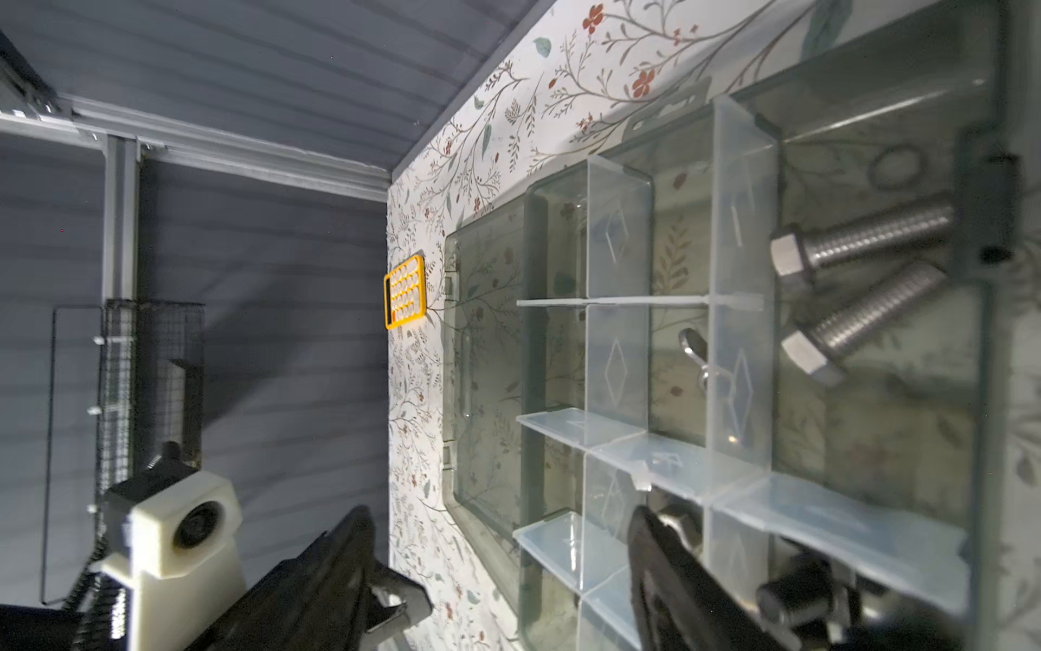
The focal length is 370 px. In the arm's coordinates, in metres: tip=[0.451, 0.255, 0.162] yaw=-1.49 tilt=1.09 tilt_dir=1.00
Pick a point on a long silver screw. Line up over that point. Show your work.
Long silver screw: pixel (818, 344)
Spot straight below the gripper: (754, 446)
Error right in the image: about 0.035 m
Error up in the image: about 0.044 m
Image right, in the arm's axes = (cos(yaw), sin(yaw)) = (cos(-1.49), sin(-1.49)) = (0.081, -0.997)
Image up, in the arm's axes = (-sin(yaw), cos(yaw)) = (0.997, 0.081)
Move = error right * image right + error up * image up = 0.035 * (0.081, -0.997) + 0.044 * (0.997, 0.081) = (0.047, -0.031) m
Goal = tip + move = (0.451, 0.255) + (0.047, -0.031) = (0.498, 0.224) m
Length of the move = sqrt(0.047^2 + (-0.031)^2) = 0.056 m
Lined up before moving (within 0.02 m)? 0.056 >= 0.02, so no
